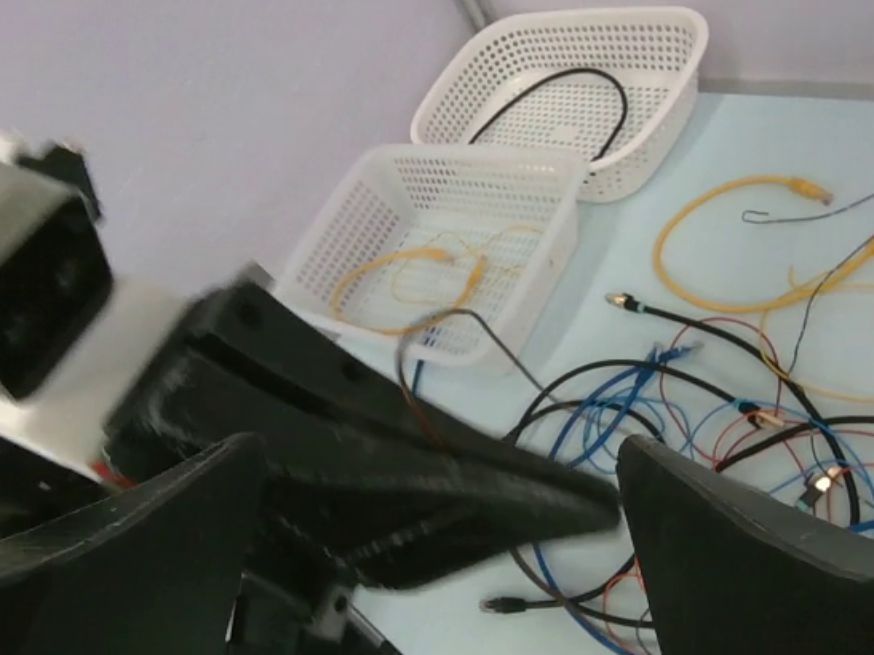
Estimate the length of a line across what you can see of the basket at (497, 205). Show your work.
Actual span ≈ 20.3 cm
Opposite edges: (427, 313), (433, 147)
Span in the image = √((433 − 427)² + (313 − 147)²) = 166 px
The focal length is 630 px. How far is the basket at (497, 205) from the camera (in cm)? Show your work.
Depth = focal length × actual span / span in the image = 630 × 20.3 / 166 = 77.0 cm
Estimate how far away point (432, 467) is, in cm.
16.3
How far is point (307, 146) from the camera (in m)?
0.776
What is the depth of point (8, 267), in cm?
13.2
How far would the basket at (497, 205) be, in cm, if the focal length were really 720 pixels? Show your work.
Depth = focal length × actual span / span in the image = 720 × 20.3 / 166 = 88.0 cm
